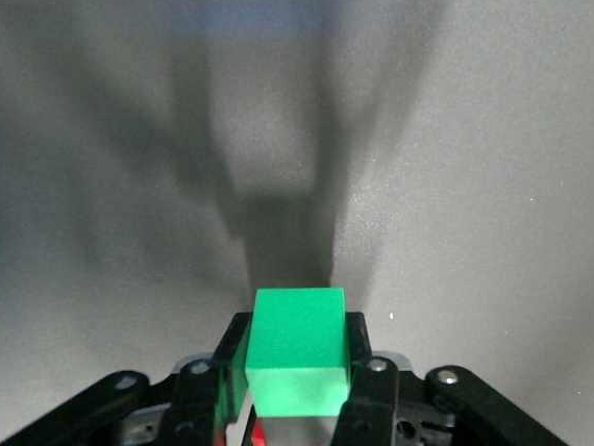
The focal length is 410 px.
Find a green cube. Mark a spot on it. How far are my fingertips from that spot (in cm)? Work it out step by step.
Where the fingertips would meet: pixel (299, 353), depth ≈ 16.4 cm
Green cube: pixel (298, 348), depth ≈ 13.5 cm
Ahead = object depth - fingertip depth = 13.5 - 16.4 = -2.9 cm
Right of the fingertips ≈ 0.1 cm
Down from the fingertips ≈ -1.3 cm
Straight-line distance = √(ahead² + right² + down²) = √((-2.9)² + 0.1² + (-1.3)²) = 3.2 cm
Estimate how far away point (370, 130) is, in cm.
15.8
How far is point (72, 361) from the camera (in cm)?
23.6
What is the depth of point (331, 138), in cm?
16.0
